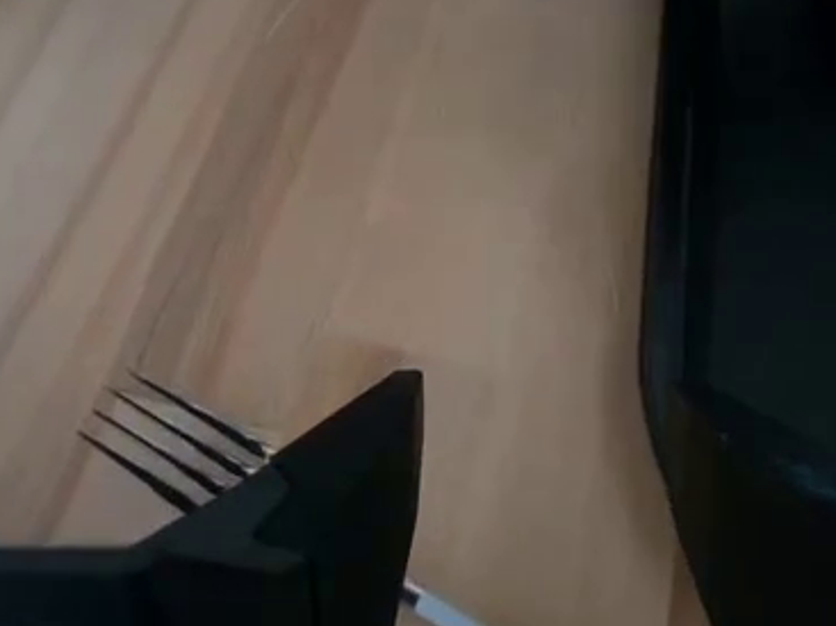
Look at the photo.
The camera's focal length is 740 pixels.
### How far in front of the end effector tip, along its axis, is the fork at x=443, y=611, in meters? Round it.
0.03

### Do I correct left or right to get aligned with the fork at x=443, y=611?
left

